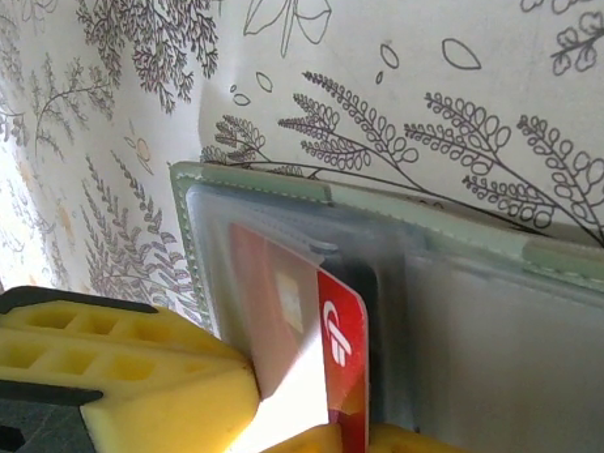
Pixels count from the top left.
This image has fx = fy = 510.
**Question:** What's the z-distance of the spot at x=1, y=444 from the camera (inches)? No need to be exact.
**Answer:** around 4 inches

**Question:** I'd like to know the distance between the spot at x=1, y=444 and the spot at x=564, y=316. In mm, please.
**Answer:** around 107 millimeters

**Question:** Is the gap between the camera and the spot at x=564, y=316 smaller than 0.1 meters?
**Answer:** yes

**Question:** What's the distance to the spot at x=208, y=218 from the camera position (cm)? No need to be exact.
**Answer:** around 14 centimeters

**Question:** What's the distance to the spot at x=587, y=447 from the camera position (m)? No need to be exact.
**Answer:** around 0.07 meters

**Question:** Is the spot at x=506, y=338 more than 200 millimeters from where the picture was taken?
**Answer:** no

